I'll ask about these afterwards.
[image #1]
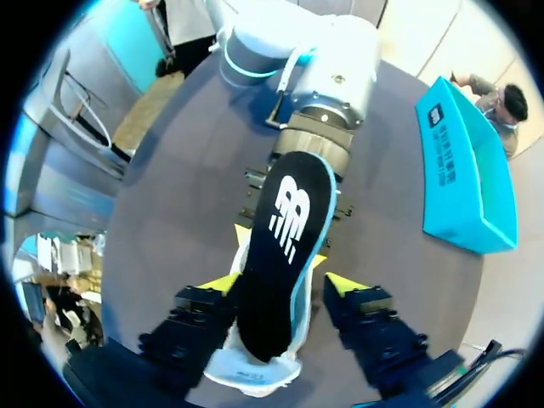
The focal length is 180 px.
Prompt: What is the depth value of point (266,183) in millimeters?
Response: 133

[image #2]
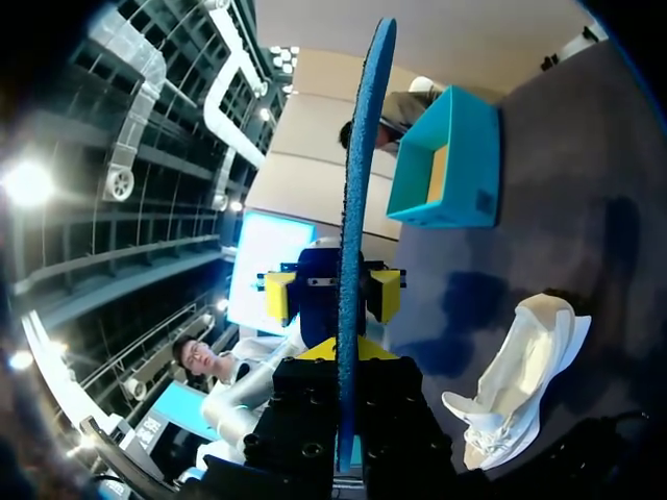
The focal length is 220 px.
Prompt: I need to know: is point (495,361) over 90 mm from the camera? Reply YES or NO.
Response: YES

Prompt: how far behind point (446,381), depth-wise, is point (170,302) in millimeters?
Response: 3615

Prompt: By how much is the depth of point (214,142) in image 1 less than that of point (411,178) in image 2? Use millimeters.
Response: 409

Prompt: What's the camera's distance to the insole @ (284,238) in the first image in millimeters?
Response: 129

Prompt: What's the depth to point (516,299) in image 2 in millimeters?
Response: 284

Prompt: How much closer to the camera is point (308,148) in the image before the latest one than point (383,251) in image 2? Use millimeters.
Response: 1903

